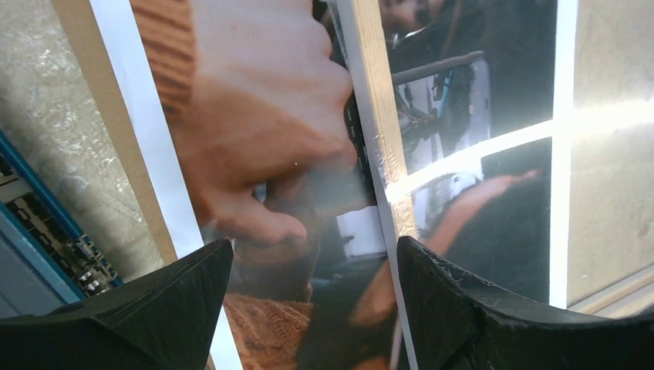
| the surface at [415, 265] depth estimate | 12.0 cm |
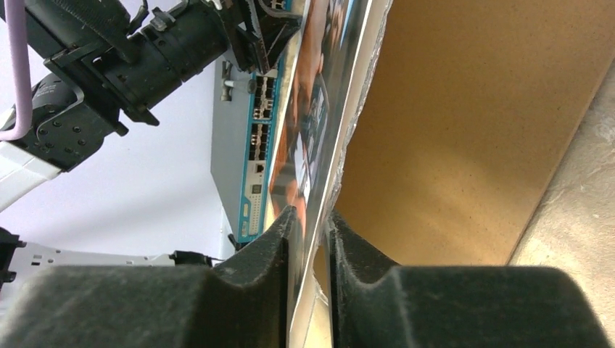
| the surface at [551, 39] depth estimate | 13.7 cm |
